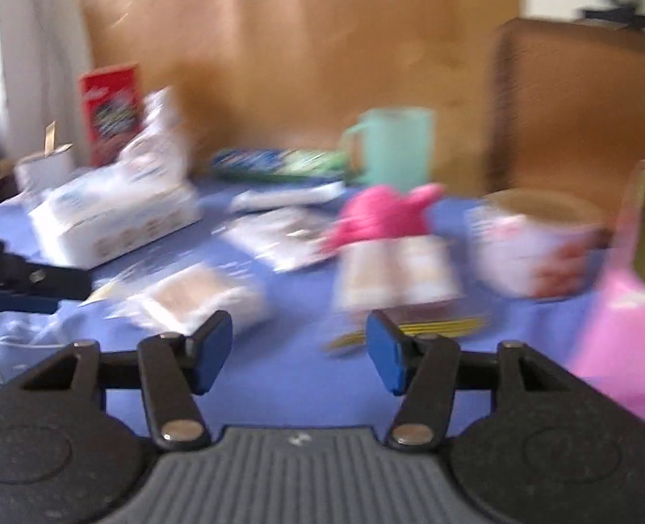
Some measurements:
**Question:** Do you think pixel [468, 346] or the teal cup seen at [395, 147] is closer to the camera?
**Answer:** Pixel [468, 346].

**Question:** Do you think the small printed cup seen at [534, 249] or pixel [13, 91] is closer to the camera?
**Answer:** The small printed cup seen at [534, 249].

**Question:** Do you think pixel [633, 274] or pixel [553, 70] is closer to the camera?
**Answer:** Pixel [633, 274].

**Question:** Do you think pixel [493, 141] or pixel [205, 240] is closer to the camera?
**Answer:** Pixel [205, 240].

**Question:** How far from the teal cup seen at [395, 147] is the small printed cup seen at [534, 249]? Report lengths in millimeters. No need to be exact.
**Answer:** Approximately 222 millimeters.

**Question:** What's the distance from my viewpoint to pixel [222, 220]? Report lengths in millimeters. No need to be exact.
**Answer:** Approximately 381 millimeters.

